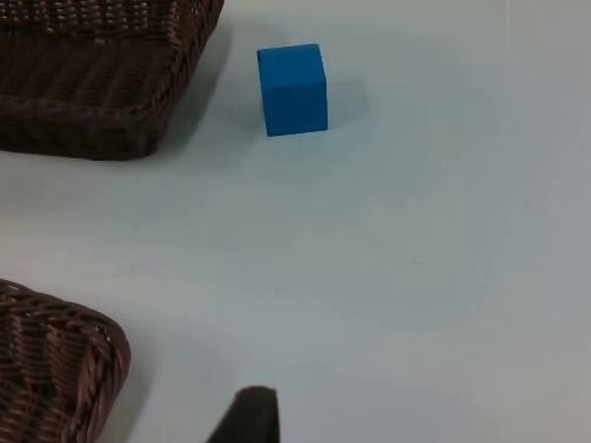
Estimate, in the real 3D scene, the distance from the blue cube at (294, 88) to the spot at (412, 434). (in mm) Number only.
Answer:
271
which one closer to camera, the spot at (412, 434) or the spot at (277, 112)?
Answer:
spot at (412, 434)
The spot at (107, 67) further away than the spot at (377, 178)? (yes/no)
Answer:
yes
